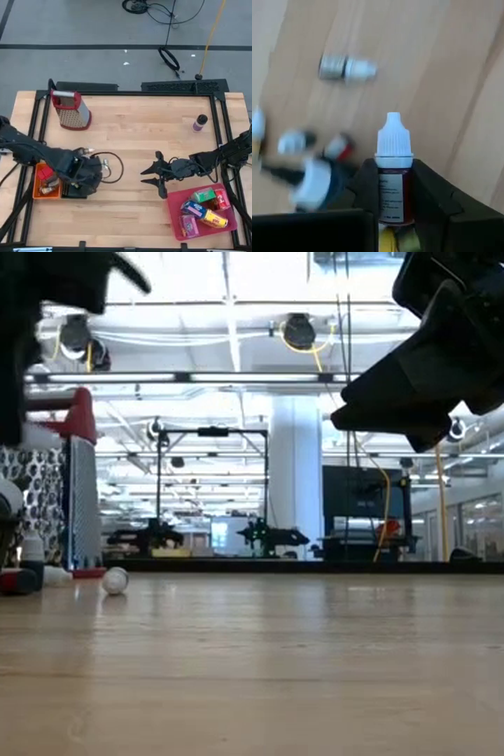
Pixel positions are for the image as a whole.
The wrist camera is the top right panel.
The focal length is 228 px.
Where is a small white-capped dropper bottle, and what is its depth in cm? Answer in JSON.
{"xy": [393, 151], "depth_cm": 9.0}
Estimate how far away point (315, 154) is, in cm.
20.7
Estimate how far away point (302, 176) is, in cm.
12.5
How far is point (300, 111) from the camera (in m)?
0.21
